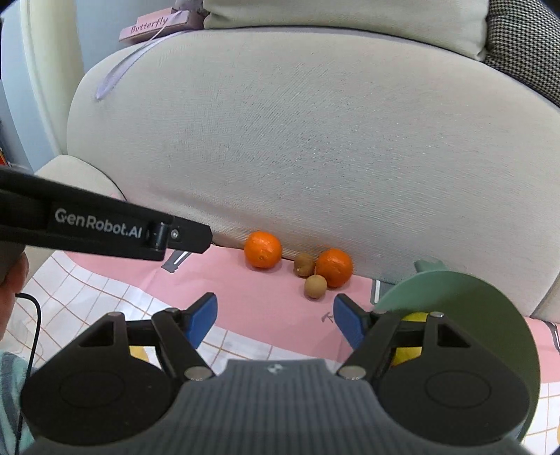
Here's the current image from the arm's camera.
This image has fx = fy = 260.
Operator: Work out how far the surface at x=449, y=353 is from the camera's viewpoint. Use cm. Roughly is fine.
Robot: 6 cm
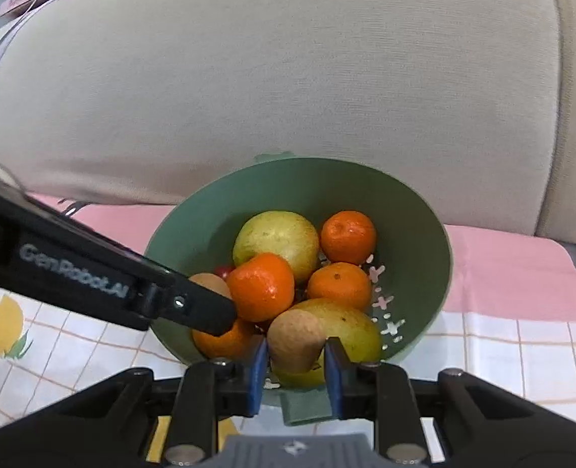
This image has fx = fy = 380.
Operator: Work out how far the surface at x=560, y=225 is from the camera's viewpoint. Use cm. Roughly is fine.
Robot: 30 cm
